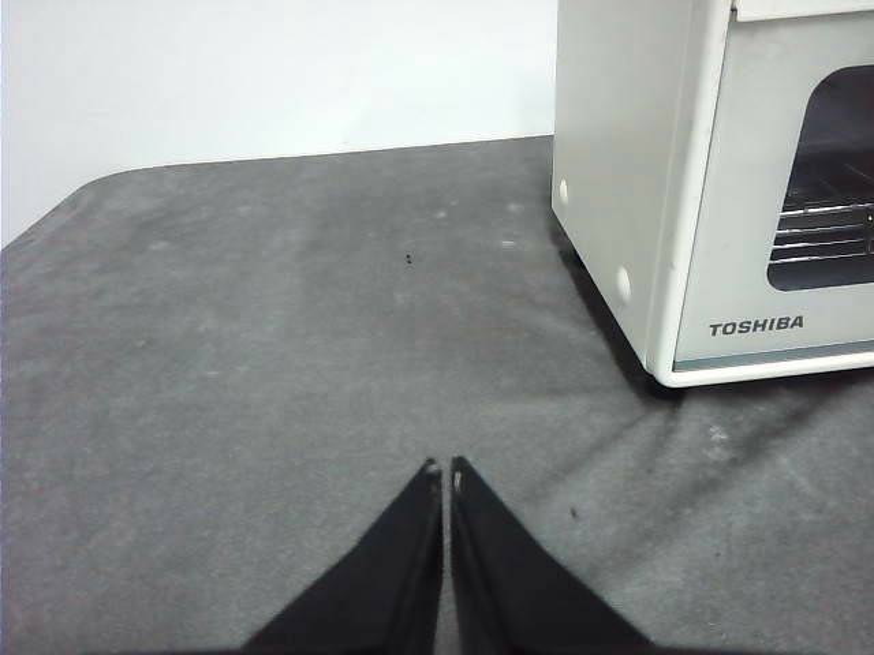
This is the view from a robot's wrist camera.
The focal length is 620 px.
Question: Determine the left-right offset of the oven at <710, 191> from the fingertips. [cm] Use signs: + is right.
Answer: +9.6

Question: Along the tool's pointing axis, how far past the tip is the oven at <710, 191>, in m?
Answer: 0.116

